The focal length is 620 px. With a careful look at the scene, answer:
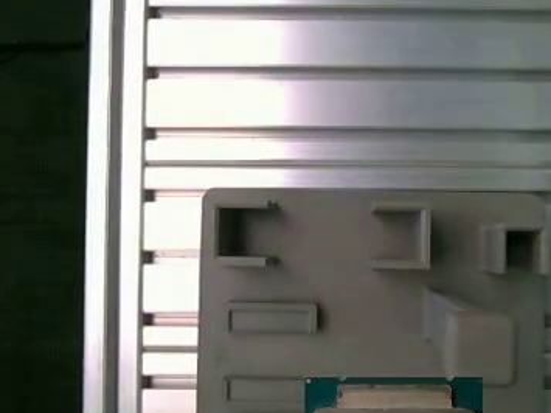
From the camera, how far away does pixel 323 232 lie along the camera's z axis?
389 mm

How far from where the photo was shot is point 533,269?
0.35m

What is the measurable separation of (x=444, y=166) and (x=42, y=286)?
1.07 meters

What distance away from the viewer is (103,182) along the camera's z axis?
1.356 ft

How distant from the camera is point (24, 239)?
1.29 m

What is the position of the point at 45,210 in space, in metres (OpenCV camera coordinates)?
(-0.452, 0.008, 1.288)

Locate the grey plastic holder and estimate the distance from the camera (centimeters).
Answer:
(374, 303), 38.2 centimeters

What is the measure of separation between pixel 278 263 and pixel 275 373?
69 mm

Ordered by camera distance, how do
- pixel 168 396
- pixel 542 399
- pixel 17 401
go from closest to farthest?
1. pixel 542 399
2. pixel 168 396
3. pixel 17 401

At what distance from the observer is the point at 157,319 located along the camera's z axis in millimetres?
408

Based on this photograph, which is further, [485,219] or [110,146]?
[110,146]

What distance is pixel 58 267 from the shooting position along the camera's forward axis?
4.189 ft

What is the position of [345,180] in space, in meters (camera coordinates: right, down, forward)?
(0.045, -0.016, 0.396)

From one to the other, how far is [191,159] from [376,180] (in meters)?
0.12

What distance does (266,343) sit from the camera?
1.273 feet

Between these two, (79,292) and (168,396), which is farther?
(79,292)

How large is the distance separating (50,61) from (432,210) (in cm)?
111.3

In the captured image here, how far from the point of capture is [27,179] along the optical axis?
1.30m
